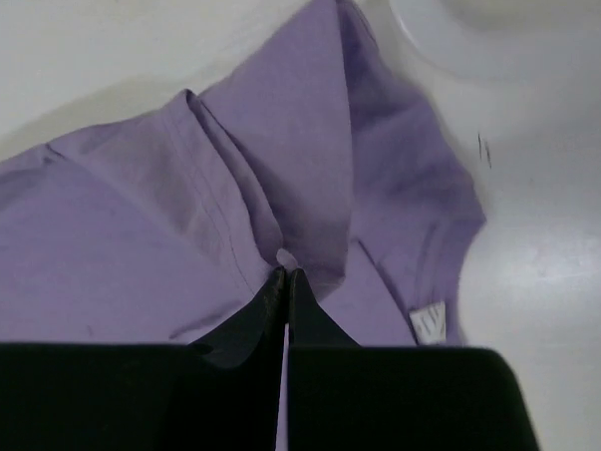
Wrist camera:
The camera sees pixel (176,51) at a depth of 25.1 cm.
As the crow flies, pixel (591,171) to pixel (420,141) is 9.4 cm.
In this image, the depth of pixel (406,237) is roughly 25.3 cm.
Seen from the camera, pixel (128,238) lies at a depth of 31.5 cm.
